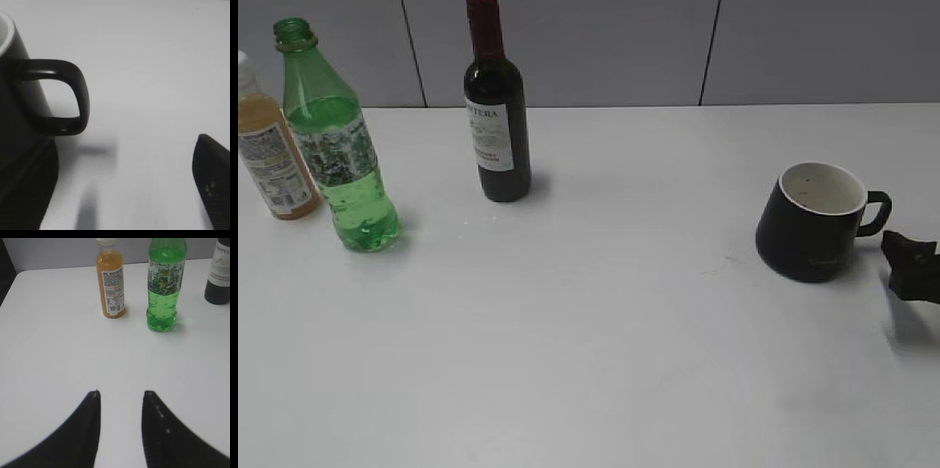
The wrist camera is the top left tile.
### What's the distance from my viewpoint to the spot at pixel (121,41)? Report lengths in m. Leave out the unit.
0.270

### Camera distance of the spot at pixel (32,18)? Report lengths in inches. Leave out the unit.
11.8

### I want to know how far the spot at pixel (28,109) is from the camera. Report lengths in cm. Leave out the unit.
13.7

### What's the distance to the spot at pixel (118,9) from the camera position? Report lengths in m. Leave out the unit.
0.323

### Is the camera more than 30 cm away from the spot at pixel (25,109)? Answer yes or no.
No.

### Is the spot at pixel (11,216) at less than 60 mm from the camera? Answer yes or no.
No.

